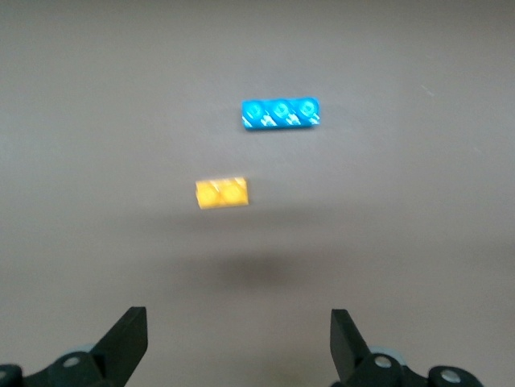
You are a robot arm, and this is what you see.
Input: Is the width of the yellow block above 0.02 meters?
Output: yes
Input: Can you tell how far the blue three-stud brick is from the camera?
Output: Seen from the camera, the blue three-stud brick lies at a depth of 0.378 meters.
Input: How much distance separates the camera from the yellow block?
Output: The estimated depth of the yellow block from the camera is 0.404 meters.
